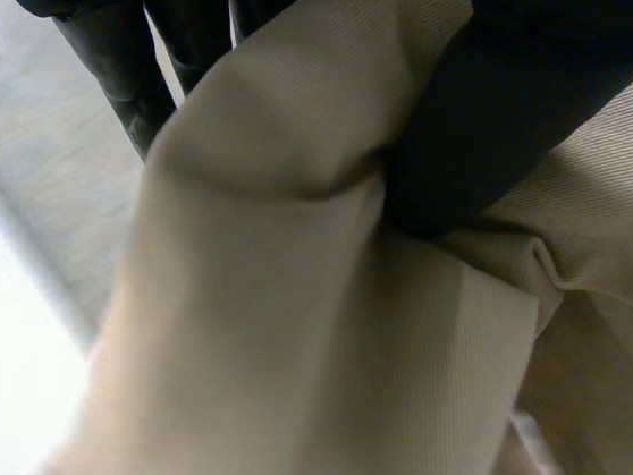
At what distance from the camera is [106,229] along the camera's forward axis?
0.59 m

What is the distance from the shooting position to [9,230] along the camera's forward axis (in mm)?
562

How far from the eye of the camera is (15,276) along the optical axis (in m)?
0.53

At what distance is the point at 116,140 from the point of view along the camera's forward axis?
23.18 inches

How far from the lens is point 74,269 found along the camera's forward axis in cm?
59.4

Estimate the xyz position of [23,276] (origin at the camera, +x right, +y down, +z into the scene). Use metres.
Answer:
(-0.351, 0.046, 0.539)

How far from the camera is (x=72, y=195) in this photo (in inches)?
23.23

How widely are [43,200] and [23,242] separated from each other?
0.06 metres

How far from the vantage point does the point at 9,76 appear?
1.911ft

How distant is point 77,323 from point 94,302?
0.121ft

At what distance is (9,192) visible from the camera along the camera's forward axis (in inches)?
23.09

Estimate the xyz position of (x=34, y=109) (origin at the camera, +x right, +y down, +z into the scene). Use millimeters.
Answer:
(-366, -167, 585)

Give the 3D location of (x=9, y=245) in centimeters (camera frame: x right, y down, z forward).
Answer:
(-37.3, 1.0, 54.8)

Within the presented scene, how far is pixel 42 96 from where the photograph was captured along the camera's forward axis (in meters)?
0.58
